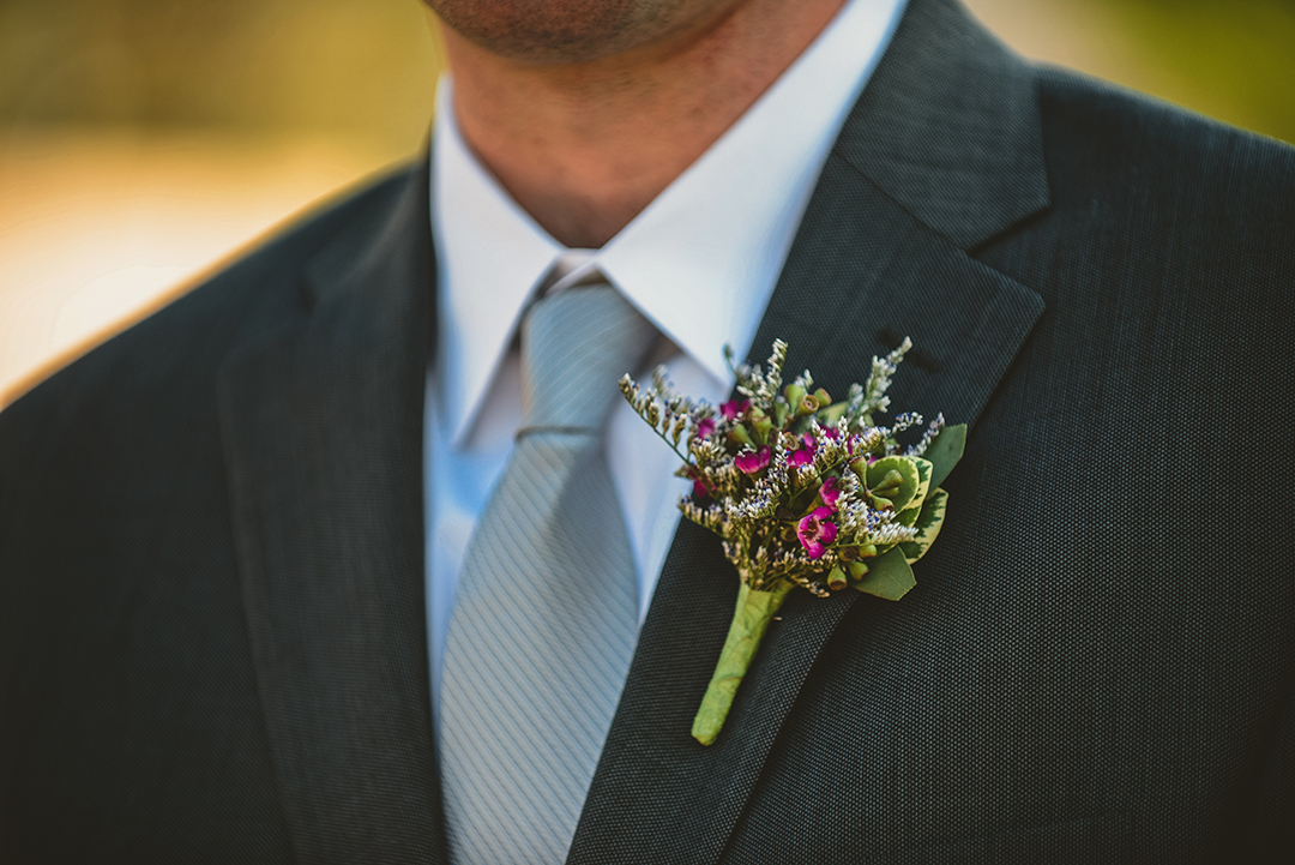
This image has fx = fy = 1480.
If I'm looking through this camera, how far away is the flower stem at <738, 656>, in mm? ~422mm.
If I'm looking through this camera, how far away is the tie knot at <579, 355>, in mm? ~485mm.
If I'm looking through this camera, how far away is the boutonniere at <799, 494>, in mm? ~409mm.
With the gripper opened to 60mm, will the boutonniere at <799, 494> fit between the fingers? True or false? False.
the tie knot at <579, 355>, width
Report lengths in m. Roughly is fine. ~0.04m.
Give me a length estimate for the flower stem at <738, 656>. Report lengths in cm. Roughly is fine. ~5cm.
